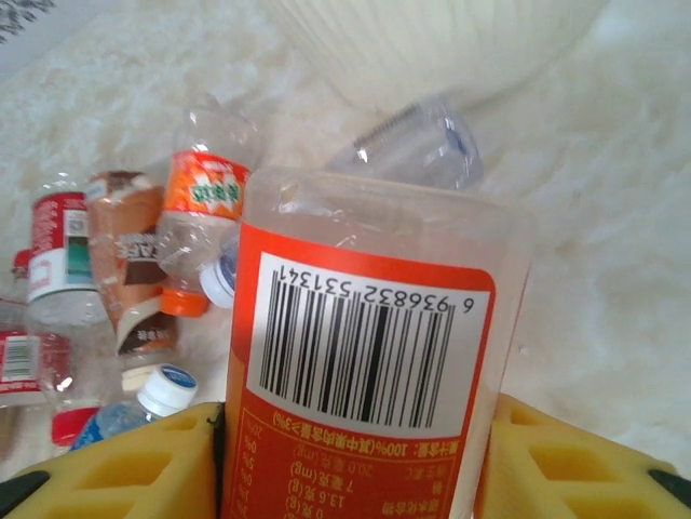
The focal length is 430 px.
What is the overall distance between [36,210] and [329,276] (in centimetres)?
37.3

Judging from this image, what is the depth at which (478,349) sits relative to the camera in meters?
0.065

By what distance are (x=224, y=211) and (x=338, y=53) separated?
0.124m

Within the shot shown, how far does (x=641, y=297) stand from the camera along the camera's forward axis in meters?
0.202

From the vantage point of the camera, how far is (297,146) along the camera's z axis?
1.062ft

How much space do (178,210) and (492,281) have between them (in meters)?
0.258

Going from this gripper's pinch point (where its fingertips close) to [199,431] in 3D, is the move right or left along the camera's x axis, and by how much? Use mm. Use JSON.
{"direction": "left", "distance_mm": 27}

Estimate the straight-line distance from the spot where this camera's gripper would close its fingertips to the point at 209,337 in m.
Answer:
0.237

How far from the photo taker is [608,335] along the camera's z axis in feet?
0.669

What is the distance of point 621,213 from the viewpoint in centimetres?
21.6

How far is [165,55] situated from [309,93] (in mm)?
205

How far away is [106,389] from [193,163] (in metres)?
0.193

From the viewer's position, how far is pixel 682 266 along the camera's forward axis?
0.199 m

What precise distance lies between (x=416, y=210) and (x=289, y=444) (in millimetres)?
41

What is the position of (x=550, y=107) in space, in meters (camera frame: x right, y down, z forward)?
(0.121, -0.092, 0.249)

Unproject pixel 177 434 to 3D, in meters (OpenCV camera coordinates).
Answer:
(-0.030, 0.030, 0.075)

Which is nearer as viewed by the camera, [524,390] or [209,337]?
[524,390]

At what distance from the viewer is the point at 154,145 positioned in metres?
0.401

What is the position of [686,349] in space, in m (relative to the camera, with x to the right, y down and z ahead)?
(0.154, 0.039, 0.190)

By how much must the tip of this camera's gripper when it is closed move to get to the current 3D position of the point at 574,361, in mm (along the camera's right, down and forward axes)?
(112, 12, 113)

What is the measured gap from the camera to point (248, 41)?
385mm

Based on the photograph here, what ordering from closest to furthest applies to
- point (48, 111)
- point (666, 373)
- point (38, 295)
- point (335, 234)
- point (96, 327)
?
point (335, 234) → point (666, 373) → point (38, 295) → point (96, 327) → point (48, 111)

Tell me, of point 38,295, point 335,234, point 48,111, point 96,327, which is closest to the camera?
point 335,234

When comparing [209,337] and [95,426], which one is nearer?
[95,426]

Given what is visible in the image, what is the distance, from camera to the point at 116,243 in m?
0.296

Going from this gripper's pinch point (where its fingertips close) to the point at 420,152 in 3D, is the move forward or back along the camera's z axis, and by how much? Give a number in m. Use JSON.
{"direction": "forward", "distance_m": 0.130}

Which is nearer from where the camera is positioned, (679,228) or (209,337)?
(679,228)
